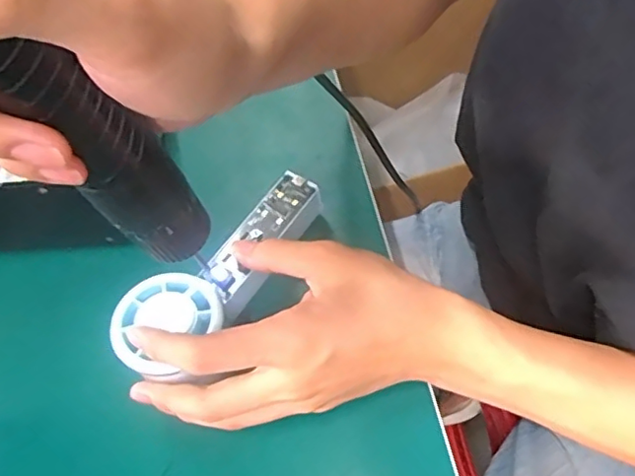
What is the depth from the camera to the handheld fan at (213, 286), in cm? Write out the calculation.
Edge pixels: (288, 170), (164, 382)
Actual size parallel to the image plane ~ 14.3 cm
Apparent size = sqrt((288 - 164)**2 + (382 - 170)**2) = 246 px
Focal length ~ 590 px
Depth = focal length * actual size / apparent size = 590 * 14.3 / 246 = 34.3 cm
